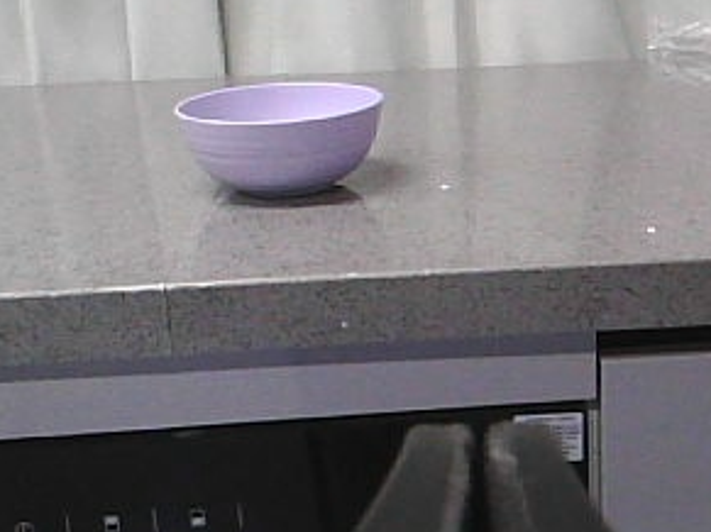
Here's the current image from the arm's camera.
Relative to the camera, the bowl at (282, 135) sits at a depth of 73 centimeters.
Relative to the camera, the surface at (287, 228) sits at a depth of 71 centimeters.
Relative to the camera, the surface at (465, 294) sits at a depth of 63 centimeters.
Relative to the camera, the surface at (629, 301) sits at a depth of 62 centimeters.
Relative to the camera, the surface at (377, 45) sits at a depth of 123 centimeters.
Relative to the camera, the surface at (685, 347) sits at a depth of 65 centimeters.
